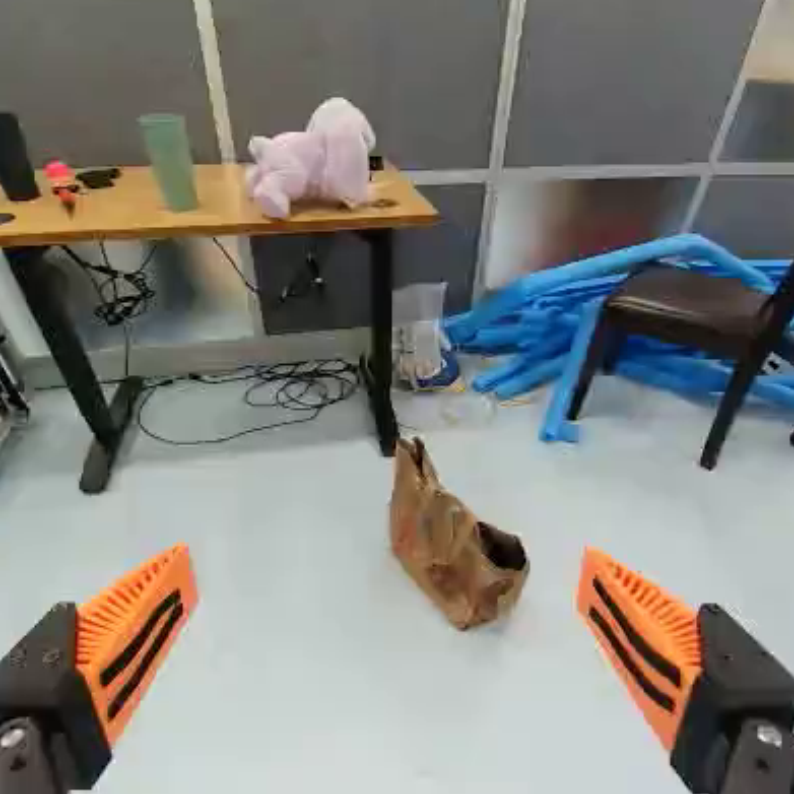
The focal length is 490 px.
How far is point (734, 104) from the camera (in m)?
1.690
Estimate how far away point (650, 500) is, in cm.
140.5
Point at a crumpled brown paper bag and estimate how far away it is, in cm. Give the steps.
Pixel: (451, 545)
Endpoints: (393, 487), (511, 608)
Apparent size = √((511 − 393)² + (608 − 487)²) = 169 px
Actual size ≈ 36.9 cm
Depth = focal length × actual size ÷ apparent size = 490 × 36.9 ÷ 169 = 107.0 cm
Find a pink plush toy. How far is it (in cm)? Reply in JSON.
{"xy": [311, 159], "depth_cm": 102.6}
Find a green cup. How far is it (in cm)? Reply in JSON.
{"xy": [169, 163], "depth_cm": 99.8}
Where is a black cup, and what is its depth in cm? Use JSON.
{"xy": [3, 155], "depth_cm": 105.3}
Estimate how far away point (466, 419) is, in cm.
169.5
